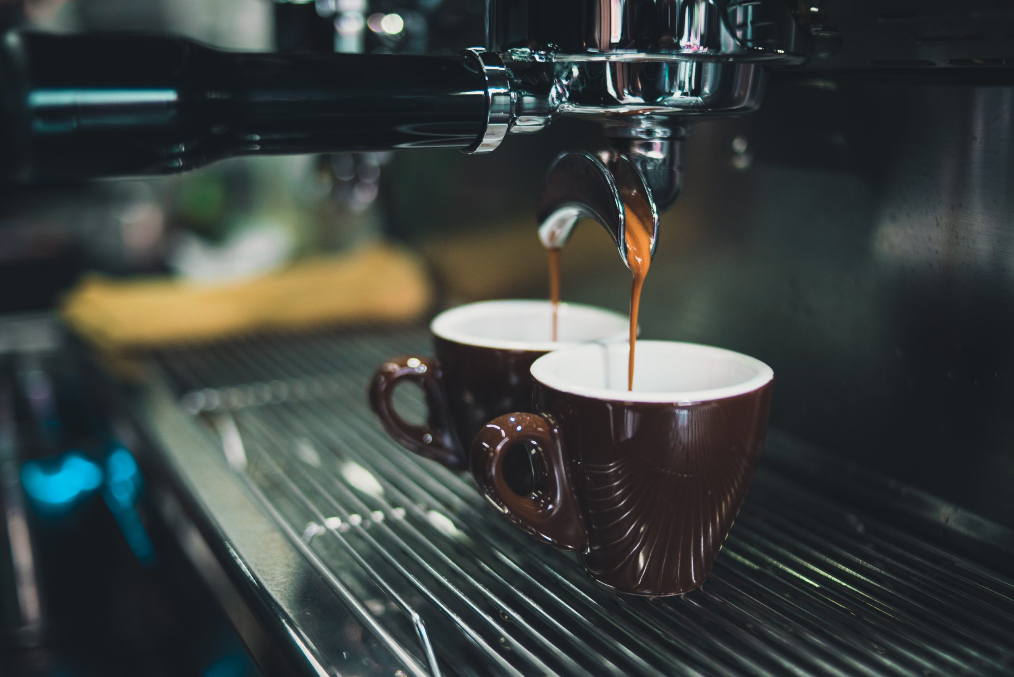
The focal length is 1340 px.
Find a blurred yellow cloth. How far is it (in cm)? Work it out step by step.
Location: (252, 299)
Edges: (66, 317), (428, 281)
Size in pixels = sqrt((428 - 66)^2 + (317 - 281)^2) = 364 px
Real size: about 18.4 cm
Depth = focal length * real size / size in pixels = 1340 * 18.4 / 364 = 67.7 cm
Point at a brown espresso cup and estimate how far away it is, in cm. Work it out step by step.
Location: (634, 458)
Edges: (492, 501), (766, 418)
Size in pixels = sqrt((766 - 492)^2 + (501 - 418)^2) = 286 px
Real size: about 7.8 cm
Depth = focal length * real size / size in pixels = 1340 * 7.8 / 286 = 36.5 cm
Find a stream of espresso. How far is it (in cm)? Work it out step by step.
Location: (640, 271)
Edges: (632, 389), (636, 215)
Size in pixels = sqrt((636 - 632)^2 + (389 - 215)^2) = 174 px
Real size: about 4.8 cm
Depth = focal length * real size / size in pixels = 1340 * 4.8 / 174 = 37.0 cm
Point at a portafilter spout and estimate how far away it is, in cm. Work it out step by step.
Location: (611, 187)
Edges: (538, 219), (678, 159)
Size in pixels = sqrt((678 - 538)^2 + (219 - 159)^2) = 152 px
Real size: about 4.4 cm
Depth = focal length * real size / size in pixels = 1340 * 4.4 / 152 = 38.8 cm
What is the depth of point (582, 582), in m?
0.381
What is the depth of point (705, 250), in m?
0.493
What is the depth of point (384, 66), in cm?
35.1
